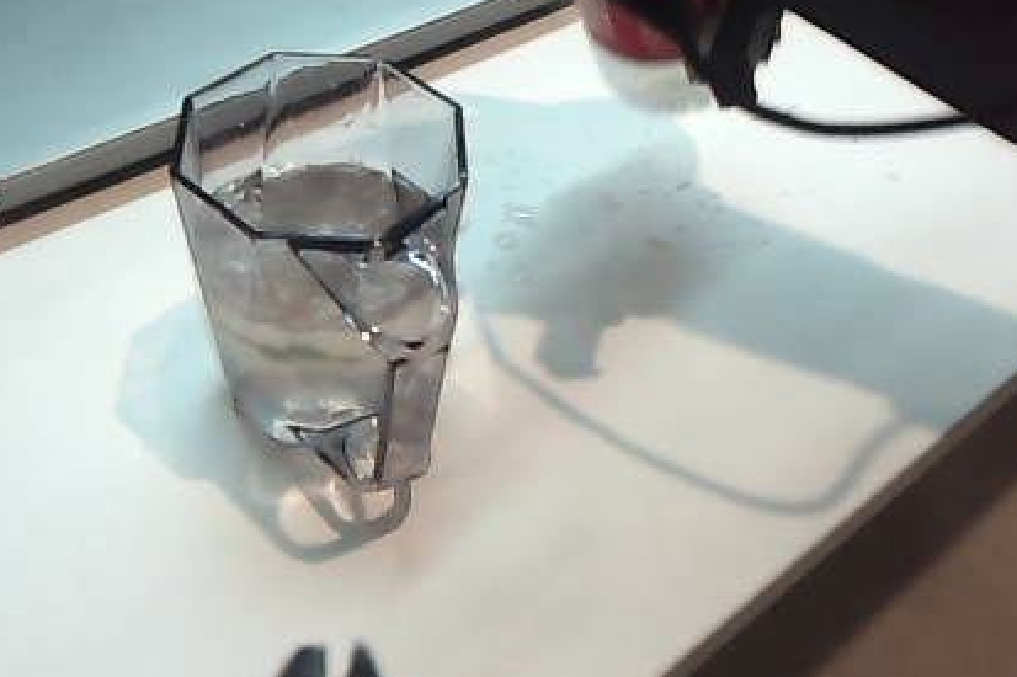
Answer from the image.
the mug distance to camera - 269 mm.
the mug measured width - 71 mm.
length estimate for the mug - 126 mm.
